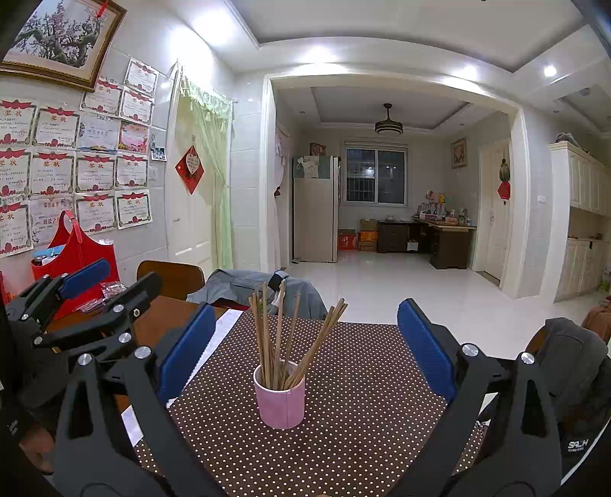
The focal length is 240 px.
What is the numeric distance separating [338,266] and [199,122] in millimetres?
2798

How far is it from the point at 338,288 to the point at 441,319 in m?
1.282

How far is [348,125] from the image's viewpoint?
4.276 m

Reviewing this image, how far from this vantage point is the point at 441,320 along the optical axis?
1859 millimetres

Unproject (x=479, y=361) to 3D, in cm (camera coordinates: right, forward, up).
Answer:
(5.7, 5.4, -4.1)

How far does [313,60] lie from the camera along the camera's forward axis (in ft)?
6.331

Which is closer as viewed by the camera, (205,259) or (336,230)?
(205,259)

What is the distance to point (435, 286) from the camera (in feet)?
8.783

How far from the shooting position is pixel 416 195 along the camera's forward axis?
14.771 feet

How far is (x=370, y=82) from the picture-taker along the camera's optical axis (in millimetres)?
2097

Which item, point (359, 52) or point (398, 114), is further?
point (398, 114)

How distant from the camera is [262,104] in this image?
214.5 cm

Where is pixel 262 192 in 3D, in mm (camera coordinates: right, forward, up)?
(-434, 2296, 431)

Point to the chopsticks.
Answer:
[278, 336]

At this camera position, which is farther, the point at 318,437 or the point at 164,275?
the point at 164,275

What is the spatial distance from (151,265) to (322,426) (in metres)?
1.043

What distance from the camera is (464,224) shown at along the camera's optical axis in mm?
3284

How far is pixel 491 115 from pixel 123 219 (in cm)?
438.0
